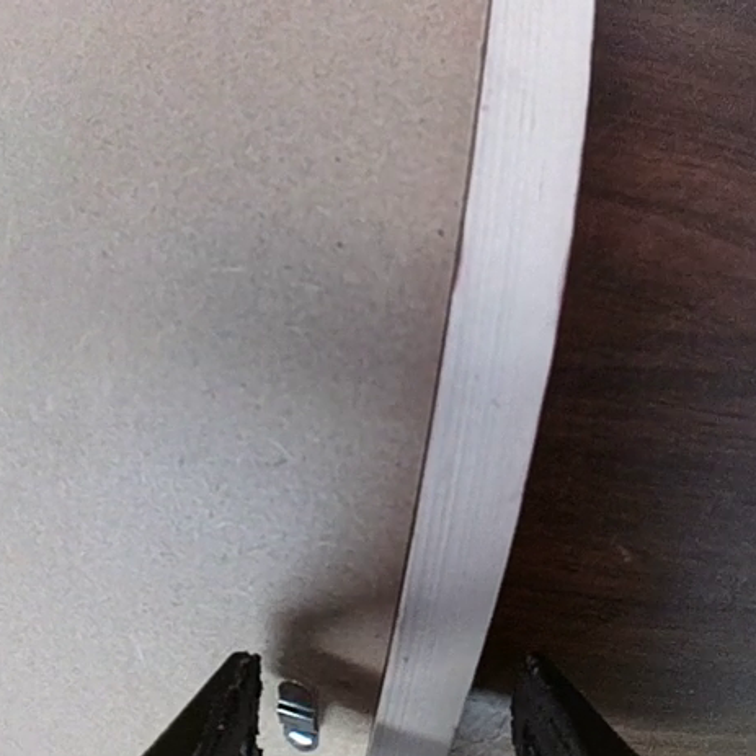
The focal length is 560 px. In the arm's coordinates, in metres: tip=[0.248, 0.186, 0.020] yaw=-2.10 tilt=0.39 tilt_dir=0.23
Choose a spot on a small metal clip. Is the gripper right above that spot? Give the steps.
Small metal clip: pixel (297, 711)
Going straight down, the gripper lands at: (385, 685)
Gap right in the picture ~ -0.020 m
Gap up in the picture ~ -0.015 m
Picture right, in the arm's axes = (cos(yaw), sin(yaw)) = (cos(-2.10), sin(-2.10)) = (-0.505, -0.863)
Picture up, in the arm's axes = (-sin(yaw), cos(yaw)) = (0.863, -0.505)
Move = gap right * picture right + gap up * picture up = -0.020 * (-0.505, -0.863) + (-0.015) * (0.863, -0.505) = (-0.003, 0.025) m
Goal = tip + move = (0.248, 0.186) + (-0.003, 0.025) = (0.245, 0.211) m
Length of the move = sqrt((-0.003)**2 + 0.025**2) = 0.025 m
Lined up (within 0.02 m)? 0.025 >= 0.02, so no
